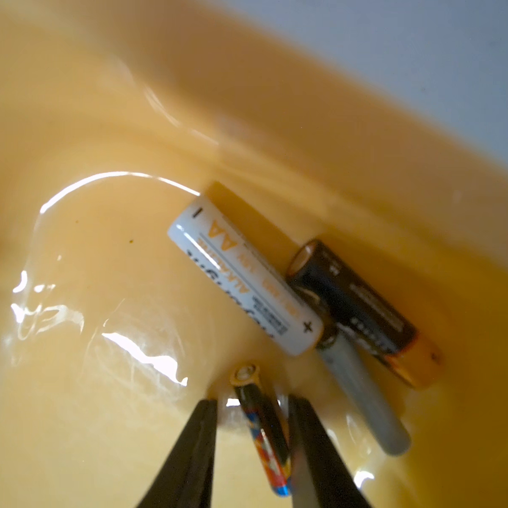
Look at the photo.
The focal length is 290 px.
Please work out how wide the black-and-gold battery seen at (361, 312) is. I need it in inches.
I'd say 0.5 inches.

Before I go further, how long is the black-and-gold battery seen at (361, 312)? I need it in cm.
That's around 5.1 centimeters.

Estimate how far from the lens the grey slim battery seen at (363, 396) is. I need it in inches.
Roughly 3.3 inches from the viewpoint.

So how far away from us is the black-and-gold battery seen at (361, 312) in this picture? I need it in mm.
The black-and-gold battery seen at (361, 312) sits about 74 millimeters away.

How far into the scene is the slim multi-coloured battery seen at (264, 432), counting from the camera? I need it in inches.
I'd say 3.2 inches.

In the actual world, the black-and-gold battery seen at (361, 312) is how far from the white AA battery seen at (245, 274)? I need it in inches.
Close to 1.2 inches.

